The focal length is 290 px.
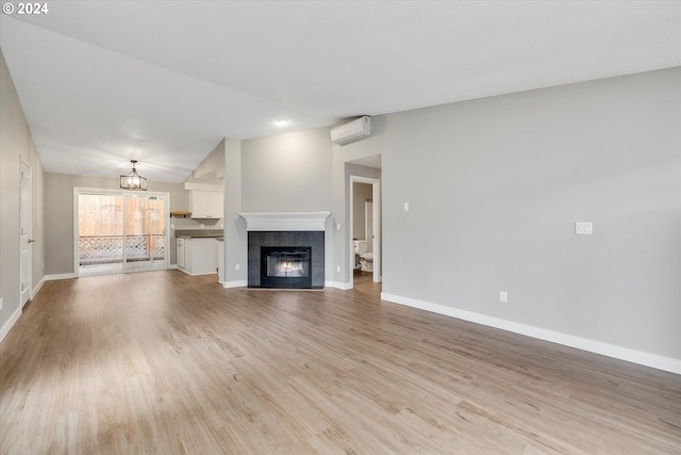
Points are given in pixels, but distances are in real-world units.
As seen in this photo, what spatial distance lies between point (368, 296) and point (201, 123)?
383 cm

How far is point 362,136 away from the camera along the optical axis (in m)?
4.58

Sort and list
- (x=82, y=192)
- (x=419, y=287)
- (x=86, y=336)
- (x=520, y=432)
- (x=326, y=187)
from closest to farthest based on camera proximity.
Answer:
(x=520, y=432) → (x=86, y=336) → (x=419, y=287) → (x=326, y=187) → (x=82, y=192)

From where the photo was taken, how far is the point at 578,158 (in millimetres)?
2812

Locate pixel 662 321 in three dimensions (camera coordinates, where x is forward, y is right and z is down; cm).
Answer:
(245, 272, 79)

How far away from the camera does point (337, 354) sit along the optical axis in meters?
2.66

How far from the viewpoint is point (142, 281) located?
19.8 ft

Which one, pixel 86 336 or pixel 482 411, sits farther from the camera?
pixel 86 336

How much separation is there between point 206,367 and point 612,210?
384 cm

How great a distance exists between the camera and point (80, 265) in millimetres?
7246

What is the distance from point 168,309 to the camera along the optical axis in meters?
4.05

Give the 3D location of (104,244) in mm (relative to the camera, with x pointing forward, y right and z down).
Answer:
(7449, -6064, 438)

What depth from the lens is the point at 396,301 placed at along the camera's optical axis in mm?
4301

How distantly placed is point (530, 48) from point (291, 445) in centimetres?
332

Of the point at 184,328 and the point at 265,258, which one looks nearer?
the point at 184,328

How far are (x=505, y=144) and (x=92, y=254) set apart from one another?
9.24m

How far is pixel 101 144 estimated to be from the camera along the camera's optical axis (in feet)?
17.0

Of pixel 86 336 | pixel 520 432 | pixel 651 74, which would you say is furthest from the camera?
pixel 86 336

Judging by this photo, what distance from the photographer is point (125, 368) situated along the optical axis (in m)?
2.40

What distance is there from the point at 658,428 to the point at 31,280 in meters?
7.58

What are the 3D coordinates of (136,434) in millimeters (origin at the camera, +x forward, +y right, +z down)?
(1641, -1155, 1170)

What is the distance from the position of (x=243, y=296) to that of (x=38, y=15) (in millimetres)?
3777

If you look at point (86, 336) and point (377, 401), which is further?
point (86, 336)
